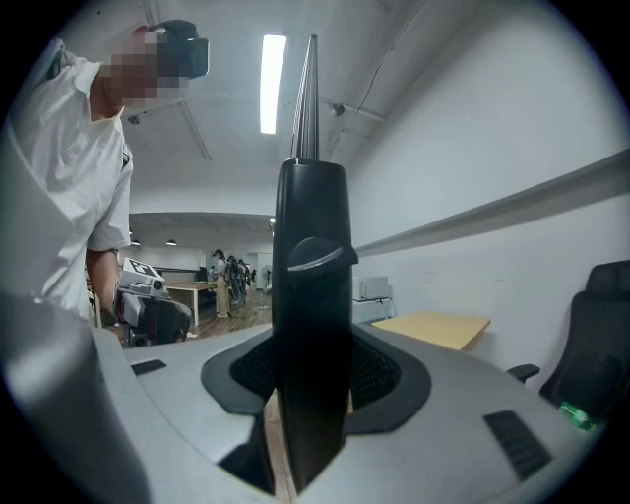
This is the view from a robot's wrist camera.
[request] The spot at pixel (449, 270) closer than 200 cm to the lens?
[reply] yes
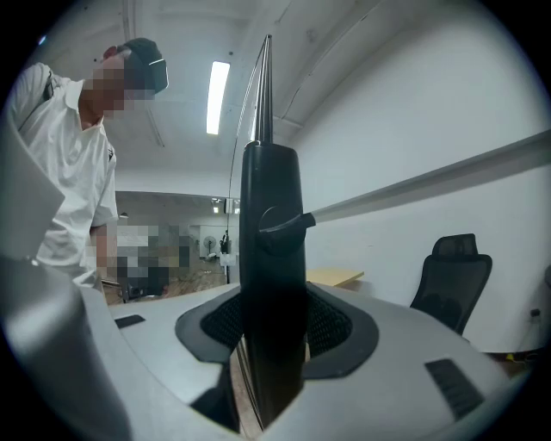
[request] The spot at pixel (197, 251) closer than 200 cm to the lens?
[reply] no
